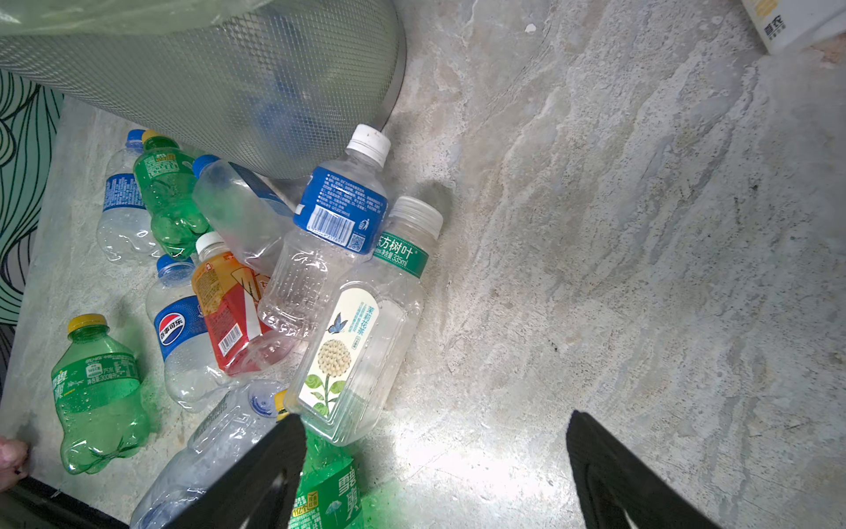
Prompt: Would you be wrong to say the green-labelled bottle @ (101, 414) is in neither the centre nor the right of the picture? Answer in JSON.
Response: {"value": "no"}

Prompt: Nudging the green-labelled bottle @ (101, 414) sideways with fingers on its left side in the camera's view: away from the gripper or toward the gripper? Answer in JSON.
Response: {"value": "toward the gripper"}

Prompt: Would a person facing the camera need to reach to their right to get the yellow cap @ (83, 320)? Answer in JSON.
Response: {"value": "yes"}

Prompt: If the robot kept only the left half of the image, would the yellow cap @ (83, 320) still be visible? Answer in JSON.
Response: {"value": "yes"}

